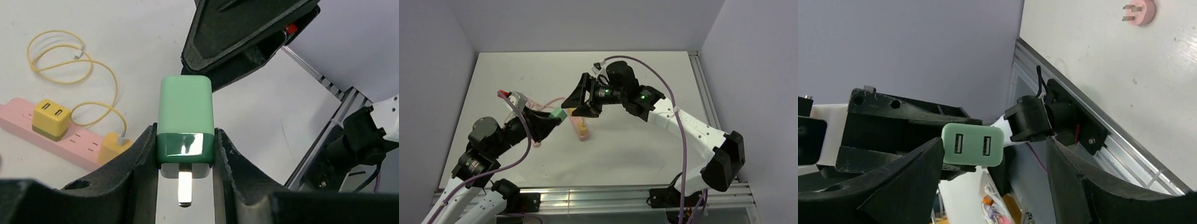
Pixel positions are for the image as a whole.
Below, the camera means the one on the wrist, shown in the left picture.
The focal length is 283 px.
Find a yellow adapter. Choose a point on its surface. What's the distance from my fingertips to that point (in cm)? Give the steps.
Where the fingertips would meet: pixel (189, 134), depth ≈ 14.9 cm
Yellow adapter: pixel (51, 119), depth ≈ 36.0 cm
Ahead = object depth - fingertip depth = 36.0 - 14.9 = 21.1 cm
Right of the fingertips ≈ -18.6 cm
Down from the fingertips ≈ 0.6 cm
Total distance = √(ahead² + right² + down²) = √(21.1² + (-18.6)² + 0.6²) = 28.1 cm
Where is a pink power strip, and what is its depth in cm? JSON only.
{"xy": [79, 148], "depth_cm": 39.5}
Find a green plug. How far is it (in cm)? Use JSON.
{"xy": [184, 115], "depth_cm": 13.0}
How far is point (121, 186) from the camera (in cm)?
6.9
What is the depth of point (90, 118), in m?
0.461
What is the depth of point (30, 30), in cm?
51.9
